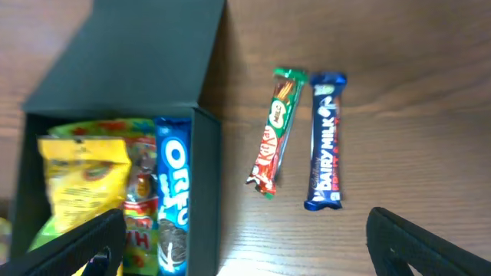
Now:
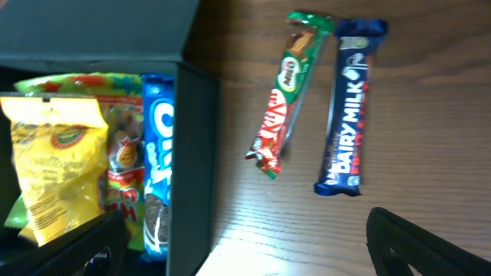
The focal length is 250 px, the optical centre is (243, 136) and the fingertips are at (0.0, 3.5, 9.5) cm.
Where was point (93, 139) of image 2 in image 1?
[118, 173]
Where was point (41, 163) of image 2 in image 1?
[73, 194]
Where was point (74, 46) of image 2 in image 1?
[109, 98]
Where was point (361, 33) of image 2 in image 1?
[328, 82]
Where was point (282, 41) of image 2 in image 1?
[270, 90]
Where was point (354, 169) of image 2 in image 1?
[334, 186]
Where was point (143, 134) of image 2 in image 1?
[156, 168]
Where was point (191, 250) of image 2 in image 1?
[203, 266]
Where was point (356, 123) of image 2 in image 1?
[332, 149]
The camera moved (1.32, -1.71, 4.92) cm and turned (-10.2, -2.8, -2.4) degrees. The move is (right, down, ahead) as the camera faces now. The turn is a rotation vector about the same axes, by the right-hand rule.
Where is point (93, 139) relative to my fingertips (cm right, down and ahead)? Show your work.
Same point in image 1: (118, 173)
Lens distortion: small
Corrected for the turn = (118, 173) rotated by (10.2, 2.8, 2.4) degrees = (133, 123)
Disparity in x = 133 - 93 = 40 px
Pixels from centre = 133 - 243 = -110 px
Depth = (focal length * move right - pixels from centre * move ahead) / disparity = (250 * 1.32 - (-110) * 4.92) / 40 = (330 - (-541.2)) / 40 = 871.2 / 40 = 21.8 cm
Right of the camera = (x - centre x) * depth / focal length = (93 - 243) * 21.8 / 250 = -13.1 cm
Down from the camera = (y - centre y) * depth / focal length = (139 - 136) * 21.8 / 250 = 0.3 cm
Offset = (right, down, depth) - fingertips = (-13.1, 0.3, 21.8) - (0.0, 3.5, 9.5) = (-13.1, -3.2, 12.3) cm
Would the fingertips close on that exact spot? no
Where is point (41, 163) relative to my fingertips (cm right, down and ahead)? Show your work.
Same point in image 1: (73, 194)
Lens distortion: small
Corrected for the turn = (73, 194) rotated by (10.2, 2.8, 2.4) degrees = (93, 141)
Disparity in x = 93 - 41 = 52 px
Pixels from centre = 93 - 243 = -150 px
Depth = (focal length * move right - pixels from centre * move ahead) / disparity = (250 * 1.32 - (-150) * 4.92) / 52 = (330 - (-738)) / 52 = 1068 / 52 = 20.5 cm
Right of the camera: about -16.8 cm
Down from the camera: about 2.2 cm
Offset = (right, down, depth) - fingertips = (-16.8, 2.2, 20.5) - (0.0, 3.5, 9.5) = (-16.8, -1.3, 11.0) cm
Would the fingertips close on that exact spot? no
